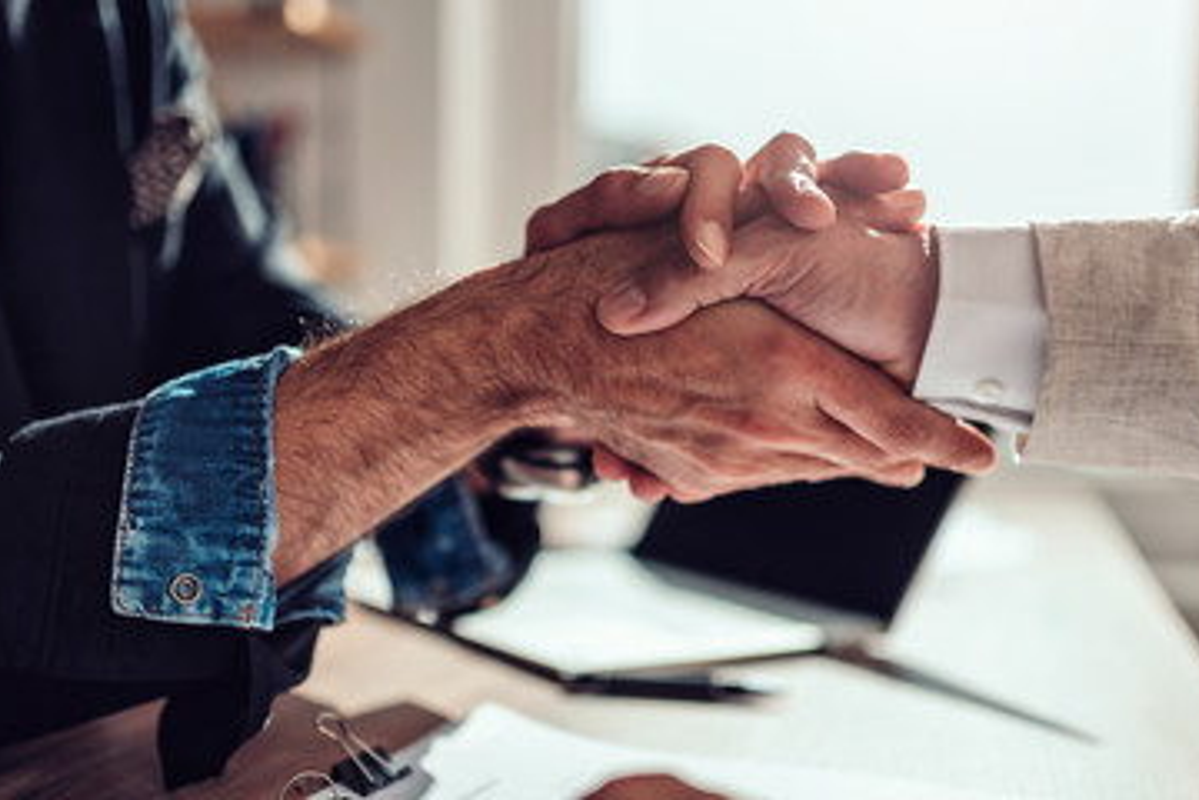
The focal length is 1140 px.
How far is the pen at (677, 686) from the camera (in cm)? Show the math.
Edge pixels: (564, 689), (765, 690)
Actual size across the line of sight ≈ 14.0 cm
Apparent size = √((765 − 564)² + (690 − 689)²) = 201 px
Depth = focal length × actual size ÷ apparent size = 1140 × 14.0 ÷ 201 = 79.4 cm
